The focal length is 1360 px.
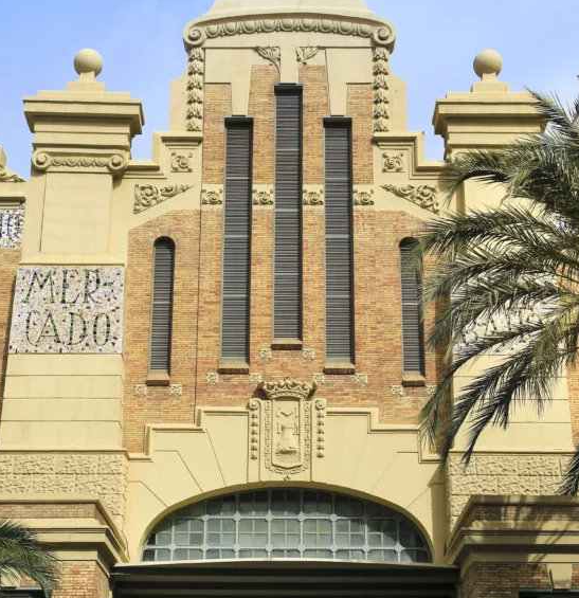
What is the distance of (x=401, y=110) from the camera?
28.1 m

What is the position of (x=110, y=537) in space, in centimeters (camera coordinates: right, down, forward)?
(-300, 400, 2285)

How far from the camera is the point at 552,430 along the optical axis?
2509 centimetres

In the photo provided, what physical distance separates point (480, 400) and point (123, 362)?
22.2 feet

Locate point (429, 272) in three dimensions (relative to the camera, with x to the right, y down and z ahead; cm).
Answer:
(273, -52, 2649)

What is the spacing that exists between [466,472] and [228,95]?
933cm

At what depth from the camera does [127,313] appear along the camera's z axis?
26.4 metres

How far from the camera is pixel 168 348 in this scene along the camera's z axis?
26.3m

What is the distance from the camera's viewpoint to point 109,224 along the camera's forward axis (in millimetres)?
26785

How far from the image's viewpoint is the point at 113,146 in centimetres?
2738

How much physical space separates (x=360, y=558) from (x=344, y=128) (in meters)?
8.95

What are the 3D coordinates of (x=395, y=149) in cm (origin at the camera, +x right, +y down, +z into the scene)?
(216, -305, 2769)

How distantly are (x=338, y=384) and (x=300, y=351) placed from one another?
0.99m

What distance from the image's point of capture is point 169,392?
25.8 m

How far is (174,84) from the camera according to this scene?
93.0 ft

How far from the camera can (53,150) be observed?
2733 cm

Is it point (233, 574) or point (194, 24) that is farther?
point (194, 24)

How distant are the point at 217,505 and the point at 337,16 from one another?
10604 millimetres

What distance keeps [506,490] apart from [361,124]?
26.9 feet
